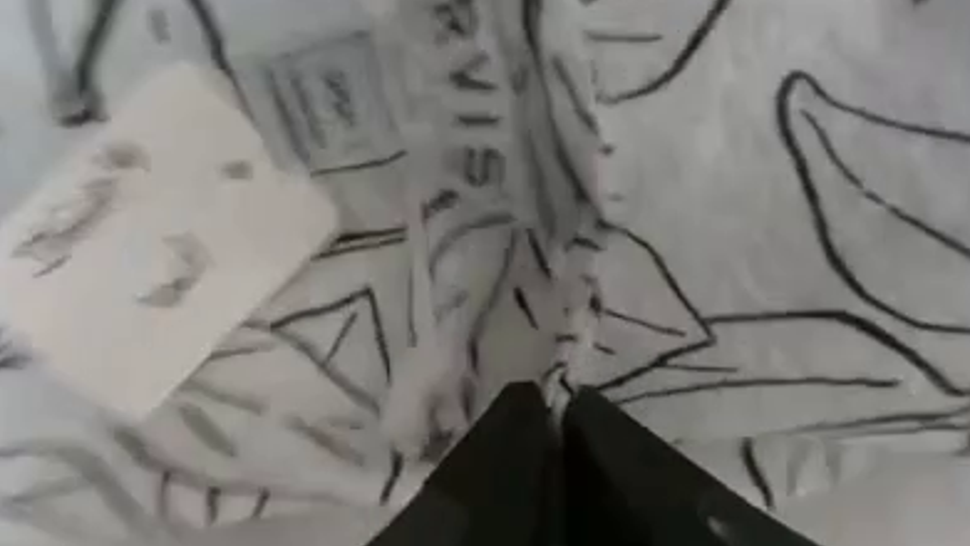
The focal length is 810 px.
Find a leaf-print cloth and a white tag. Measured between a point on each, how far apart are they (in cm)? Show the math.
Leaf-print cloth: at (924, 182), depth ≈ 12.9 cm
White tag: at (167, 229), depth ≈ 13.0 cm
Offset across the image ≈ 12.3 cm
Depth offset = 13.0 - 12.9 = 0.1 cm
Total distance = √(offset across the image² + depth offset²) = √(12.3² + 0.1²) = 12.3 cm
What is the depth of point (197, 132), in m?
0.13
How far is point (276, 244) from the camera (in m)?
0.13
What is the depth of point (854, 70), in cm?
12.8
